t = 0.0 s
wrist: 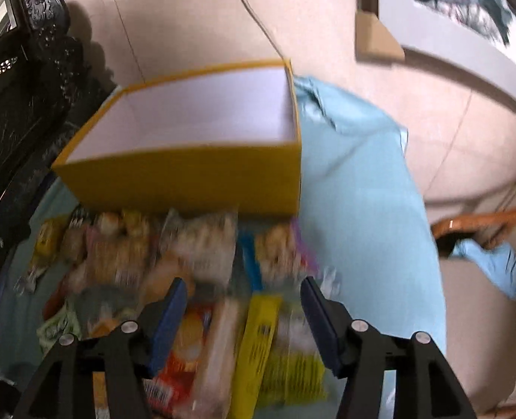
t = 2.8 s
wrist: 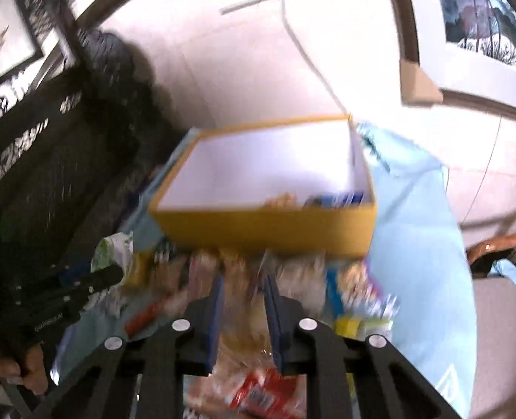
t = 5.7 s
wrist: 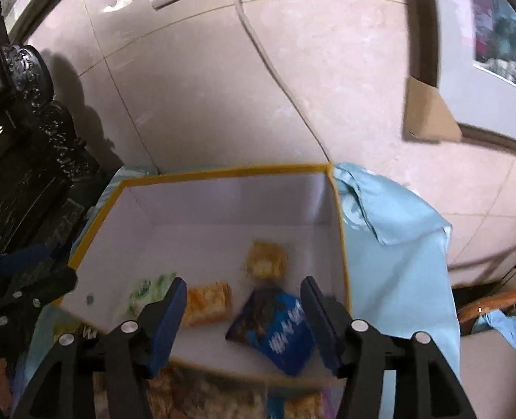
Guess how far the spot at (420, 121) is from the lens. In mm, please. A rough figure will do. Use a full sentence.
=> The camera depth at the spot at (420, 121) is 245 mm.
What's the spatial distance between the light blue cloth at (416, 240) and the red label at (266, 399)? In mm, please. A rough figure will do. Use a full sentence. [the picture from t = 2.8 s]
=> The light blue cloth at (416, 240) and the red label at (266, 399) are 307 mm apart.
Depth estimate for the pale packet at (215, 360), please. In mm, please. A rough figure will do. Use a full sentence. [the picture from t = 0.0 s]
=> The camera is separated from the pale packet at (215, 360) by 147 mm.
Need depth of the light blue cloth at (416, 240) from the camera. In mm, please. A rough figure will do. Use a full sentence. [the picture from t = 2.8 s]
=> The camera is separated from the light blue cloth at (416, 240) by 297 mm.
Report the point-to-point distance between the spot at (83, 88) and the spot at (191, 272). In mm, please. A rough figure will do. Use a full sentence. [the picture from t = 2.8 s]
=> The actual distance between the spot at (83, 88) and the spot at (191, 272) is close to 521 mm.
